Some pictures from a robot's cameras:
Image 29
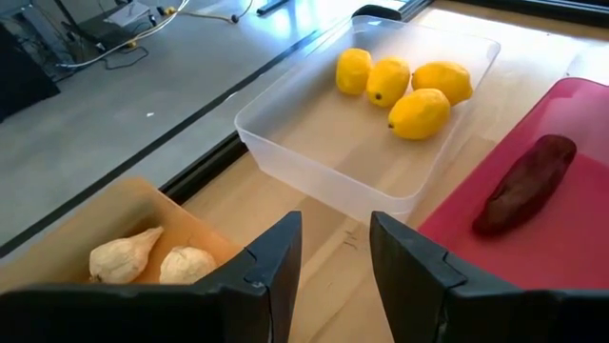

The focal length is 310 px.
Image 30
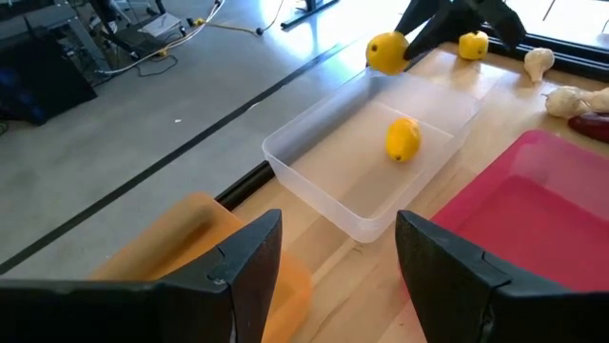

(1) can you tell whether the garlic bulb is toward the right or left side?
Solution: right
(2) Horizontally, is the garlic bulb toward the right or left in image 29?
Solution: left
